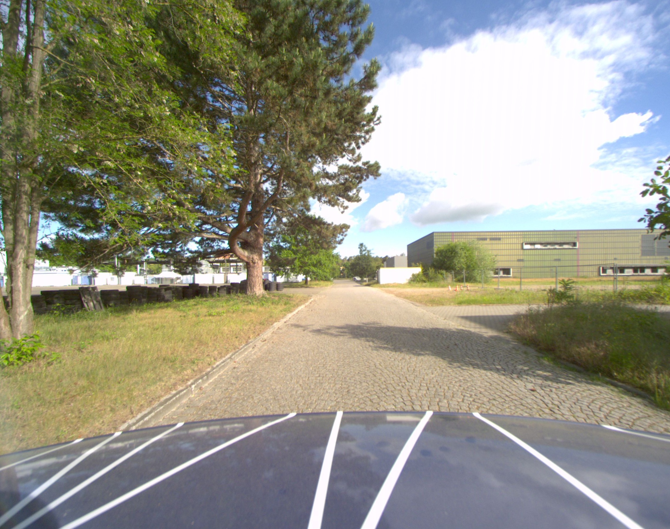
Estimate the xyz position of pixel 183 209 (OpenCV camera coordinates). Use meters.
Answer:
(-2.69, -0.97, 4.85)

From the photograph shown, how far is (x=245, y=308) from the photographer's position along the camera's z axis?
11641 millimetres

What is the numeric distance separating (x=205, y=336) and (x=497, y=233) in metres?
60.1

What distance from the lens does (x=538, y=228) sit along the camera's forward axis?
174ft

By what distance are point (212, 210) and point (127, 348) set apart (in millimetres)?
3535

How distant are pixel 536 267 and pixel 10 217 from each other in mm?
66877

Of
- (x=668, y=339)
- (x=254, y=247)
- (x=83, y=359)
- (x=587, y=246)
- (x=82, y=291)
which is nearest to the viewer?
(x=83, y=359)

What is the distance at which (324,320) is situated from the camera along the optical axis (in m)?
9.95

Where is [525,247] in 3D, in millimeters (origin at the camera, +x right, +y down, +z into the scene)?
(38662, -3419, 53010)

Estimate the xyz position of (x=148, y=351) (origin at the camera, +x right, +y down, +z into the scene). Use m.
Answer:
(-3.38, 1.58, 4.82)

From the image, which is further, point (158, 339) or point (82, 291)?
point (82, 291)

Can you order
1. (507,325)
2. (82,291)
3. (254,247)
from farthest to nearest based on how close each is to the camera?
(254,247), (82,291), (507,325)

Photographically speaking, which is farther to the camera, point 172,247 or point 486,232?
point 486,232

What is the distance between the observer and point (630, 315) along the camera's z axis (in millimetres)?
6726

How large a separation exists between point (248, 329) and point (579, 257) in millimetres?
69043

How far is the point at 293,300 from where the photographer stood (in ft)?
52.5

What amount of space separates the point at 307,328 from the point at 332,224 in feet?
37.5

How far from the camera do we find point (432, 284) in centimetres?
3399

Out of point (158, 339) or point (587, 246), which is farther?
point (587, 246)

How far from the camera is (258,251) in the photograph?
1553cm

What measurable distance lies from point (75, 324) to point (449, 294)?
70.5 feet

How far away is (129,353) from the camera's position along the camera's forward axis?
16.1ft

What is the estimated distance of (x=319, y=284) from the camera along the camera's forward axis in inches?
1649
